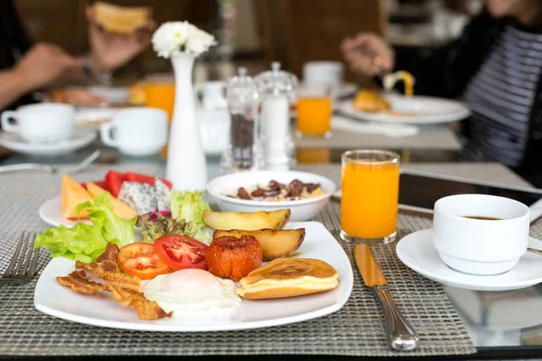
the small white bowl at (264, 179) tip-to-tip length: 0.14 metres
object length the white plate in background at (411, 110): 0.23 metres
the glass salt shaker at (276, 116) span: 0.15 metres
